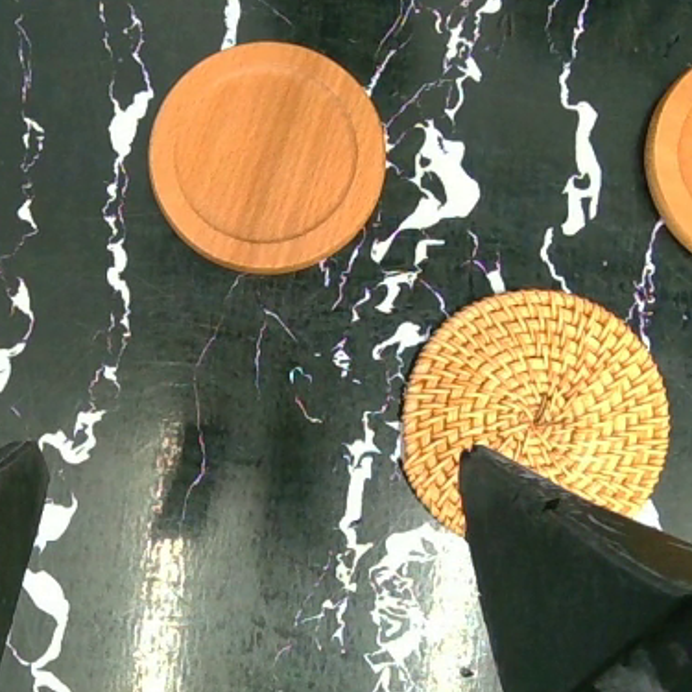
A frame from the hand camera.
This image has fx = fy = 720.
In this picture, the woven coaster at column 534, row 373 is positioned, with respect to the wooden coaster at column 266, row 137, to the right.
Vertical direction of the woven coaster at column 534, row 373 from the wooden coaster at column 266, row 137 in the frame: down
